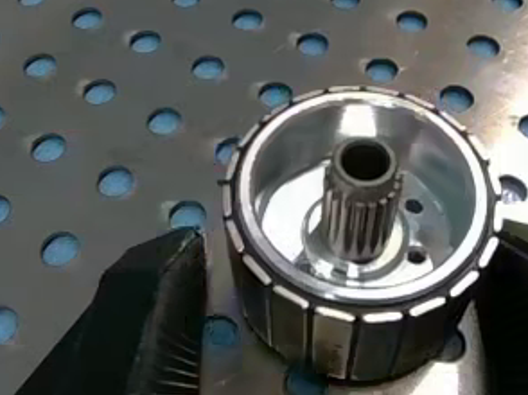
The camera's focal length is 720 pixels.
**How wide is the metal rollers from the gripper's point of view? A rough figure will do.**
About 4 cm.

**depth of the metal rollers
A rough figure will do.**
About 9 cm.

